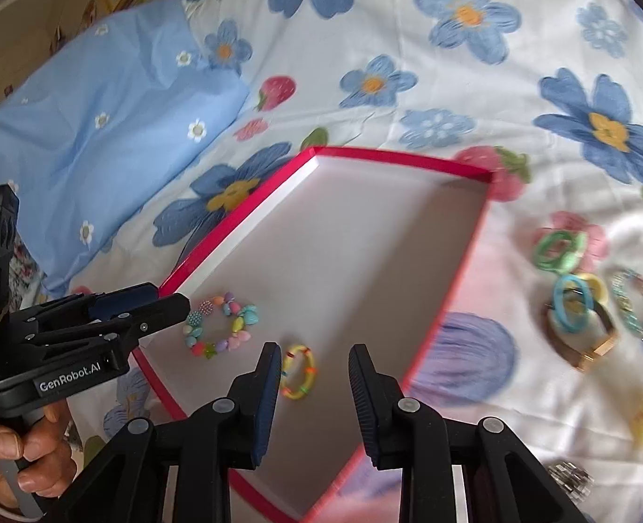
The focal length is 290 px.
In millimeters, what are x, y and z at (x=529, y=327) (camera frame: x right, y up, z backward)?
(136, -40, -148)

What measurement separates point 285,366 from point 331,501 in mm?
91

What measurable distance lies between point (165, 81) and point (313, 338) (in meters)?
0.785

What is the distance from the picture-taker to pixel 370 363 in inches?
3.83

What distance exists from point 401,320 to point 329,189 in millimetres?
171

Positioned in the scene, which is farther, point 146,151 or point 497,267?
point 146,151

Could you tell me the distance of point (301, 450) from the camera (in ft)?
0.450

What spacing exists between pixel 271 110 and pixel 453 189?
0.478 m

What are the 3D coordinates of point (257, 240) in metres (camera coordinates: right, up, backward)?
(-0.063, 0.021, -0.277)

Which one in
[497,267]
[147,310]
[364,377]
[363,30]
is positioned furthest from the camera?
[363,30]

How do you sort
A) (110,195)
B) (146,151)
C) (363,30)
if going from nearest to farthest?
1. (363,30)
2. (110,195)
3. (146,151)

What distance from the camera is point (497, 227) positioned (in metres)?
0.226

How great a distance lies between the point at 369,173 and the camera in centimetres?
29.6

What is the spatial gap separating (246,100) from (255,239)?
0.528 meters

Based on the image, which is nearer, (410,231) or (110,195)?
(410,231)

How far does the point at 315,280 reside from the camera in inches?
8.74

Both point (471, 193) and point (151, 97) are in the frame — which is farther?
point (151, 97)

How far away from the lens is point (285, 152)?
1.463ft

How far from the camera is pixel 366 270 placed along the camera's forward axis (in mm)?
213

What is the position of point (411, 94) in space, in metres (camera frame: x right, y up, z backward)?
(0.153, 0.283, -0.413)

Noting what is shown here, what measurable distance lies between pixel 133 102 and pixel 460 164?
0.761 metres

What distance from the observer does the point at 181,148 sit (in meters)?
0.526

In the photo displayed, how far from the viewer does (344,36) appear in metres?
0.424
